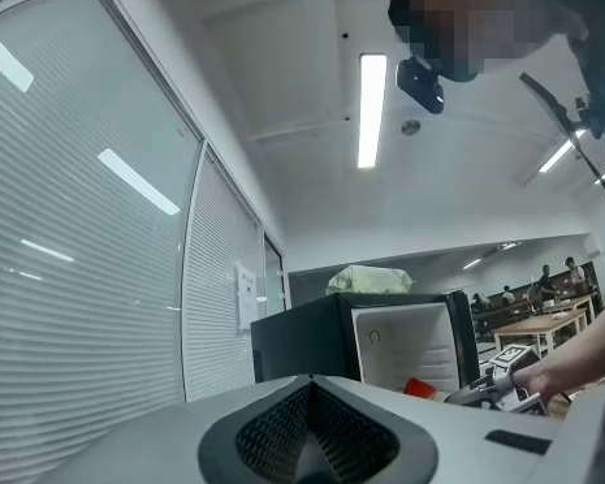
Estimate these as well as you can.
Question: The surface at (443, 230) — depth?
A) 278 cm
B) 142 cm
Answer: A

Question: Compute the norm of the vector from the surface at (443, 230) to the surface at (453, 223).
A) 52 cm
B) 100 cm
C) 27 cm
Answer: C

Question: Looking at this photo, what's the depth of the surface at (277, 219)?
A) 574 cm
B) 294 cm
Answer: B

